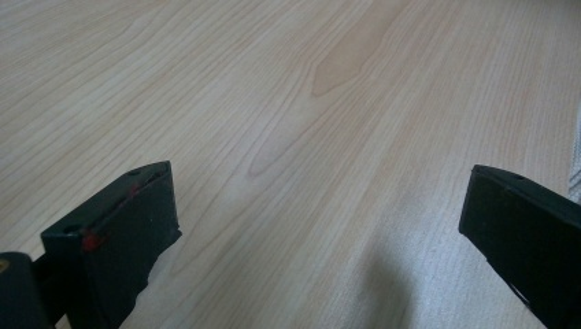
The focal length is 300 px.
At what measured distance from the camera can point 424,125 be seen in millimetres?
153

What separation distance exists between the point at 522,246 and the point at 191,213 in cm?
11.0

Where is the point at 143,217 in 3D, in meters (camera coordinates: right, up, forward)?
(-0.037, -0.013, 0.074)

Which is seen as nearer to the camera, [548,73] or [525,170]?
[525,170]

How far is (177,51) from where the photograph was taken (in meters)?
0.178

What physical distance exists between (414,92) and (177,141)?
12.9 centimetres

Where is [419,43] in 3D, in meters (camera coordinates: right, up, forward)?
(0.083, 0.078, 0.189)

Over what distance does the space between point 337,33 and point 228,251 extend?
0.151m

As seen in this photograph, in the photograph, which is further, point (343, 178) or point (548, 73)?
point (548, 73)

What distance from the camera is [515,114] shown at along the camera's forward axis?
15.9cm

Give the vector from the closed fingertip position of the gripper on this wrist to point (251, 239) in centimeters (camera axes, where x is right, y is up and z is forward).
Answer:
(-2.5, -2.2, 0.5)

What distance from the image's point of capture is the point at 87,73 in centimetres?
16.5

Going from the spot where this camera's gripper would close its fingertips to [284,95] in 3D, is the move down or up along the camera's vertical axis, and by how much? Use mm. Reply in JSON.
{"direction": "up", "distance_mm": 45}

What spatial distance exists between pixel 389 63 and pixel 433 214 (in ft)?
0.316

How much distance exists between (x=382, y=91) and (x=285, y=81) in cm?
5.4

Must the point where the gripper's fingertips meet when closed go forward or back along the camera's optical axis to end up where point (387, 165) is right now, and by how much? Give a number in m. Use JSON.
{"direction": "forward", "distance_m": 0.025}

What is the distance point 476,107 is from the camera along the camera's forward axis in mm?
161

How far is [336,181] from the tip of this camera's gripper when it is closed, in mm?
23

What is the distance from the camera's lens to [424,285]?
11.1 cm

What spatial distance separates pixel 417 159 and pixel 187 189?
0.350 ft

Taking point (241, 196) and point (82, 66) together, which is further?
point (82, 66)

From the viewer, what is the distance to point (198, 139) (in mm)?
143

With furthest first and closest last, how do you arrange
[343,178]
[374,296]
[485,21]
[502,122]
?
1. [485,21]
2. [502,122]
3. [343,178]
4. [374,296]

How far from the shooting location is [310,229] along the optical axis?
0.121 m

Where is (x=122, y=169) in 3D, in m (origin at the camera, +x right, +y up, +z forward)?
(-0.076, -0.002, 0.133)

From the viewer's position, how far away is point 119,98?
0.156 metres

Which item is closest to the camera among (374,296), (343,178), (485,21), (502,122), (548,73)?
(374,296)
